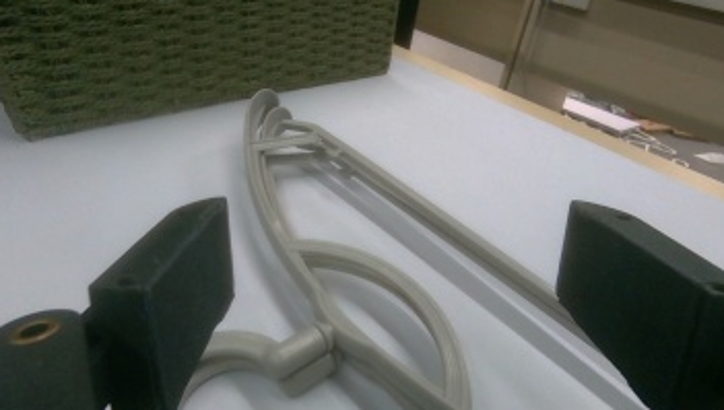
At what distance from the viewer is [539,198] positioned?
34.7 cm

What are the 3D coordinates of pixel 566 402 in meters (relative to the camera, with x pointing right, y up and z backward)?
(0.092, -0.089, -0.206)

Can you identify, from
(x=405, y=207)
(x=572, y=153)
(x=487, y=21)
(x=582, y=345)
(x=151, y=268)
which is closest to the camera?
(x=151, y=268)

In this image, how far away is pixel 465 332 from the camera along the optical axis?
0.231 metres

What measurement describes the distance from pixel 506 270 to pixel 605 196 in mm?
164

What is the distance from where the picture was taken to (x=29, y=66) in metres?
0.305

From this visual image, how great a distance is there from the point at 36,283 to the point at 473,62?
70.73 inches

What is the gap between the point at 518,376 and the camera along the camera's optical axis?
21.4 centimetres

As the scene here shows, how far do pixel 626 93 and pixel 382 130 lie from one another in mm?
1369

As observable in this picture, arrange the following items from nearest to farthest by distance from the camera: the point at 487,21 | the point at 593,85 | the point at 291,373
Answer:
the point at 291,373 < the point at 593,85 < the point at 487,21

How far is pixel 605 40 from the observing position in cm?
142.6

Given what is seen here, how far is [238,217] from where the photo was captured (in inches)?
11.24

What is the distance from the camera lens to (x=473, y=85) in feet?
1.887

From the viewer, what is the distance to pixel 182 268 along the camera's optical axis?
0.246 ft

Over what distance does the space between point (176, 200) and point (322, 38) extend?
25.0 centimetres

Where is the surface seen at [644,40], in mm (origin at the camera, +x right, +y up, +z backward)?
(858, 502, -1353)

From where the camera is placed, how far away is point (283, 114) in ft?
1.170

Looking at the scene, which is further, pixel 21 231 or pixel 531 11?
pixel 531 11

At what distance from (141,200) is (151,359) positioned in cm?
24.8

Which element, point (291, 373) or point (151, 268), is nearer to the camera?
point (151, 268)

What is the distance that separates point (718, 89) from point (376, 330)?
4.963ft

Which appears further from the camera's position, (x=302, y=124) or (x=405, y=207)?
(x=302, y=124)

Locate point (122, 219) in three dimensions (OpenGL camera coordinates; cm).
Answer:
(-14.6, -0.9, -27.1)
